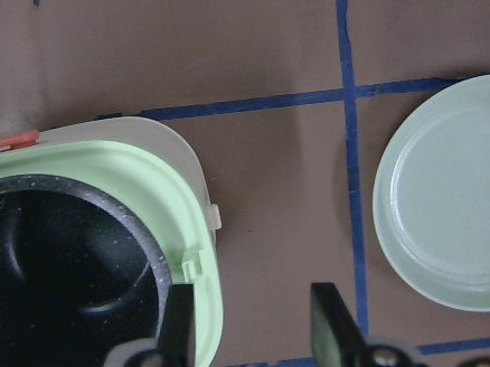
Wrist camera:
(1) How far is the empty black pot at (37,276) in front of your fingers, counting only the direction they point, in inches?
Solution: 8.5 in
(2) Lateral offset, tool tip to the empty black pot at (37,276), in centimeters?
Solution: left: 14.2 cm
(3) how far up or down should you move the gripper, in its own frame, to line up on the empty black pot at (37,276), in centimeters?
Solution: down: 7.7 cm
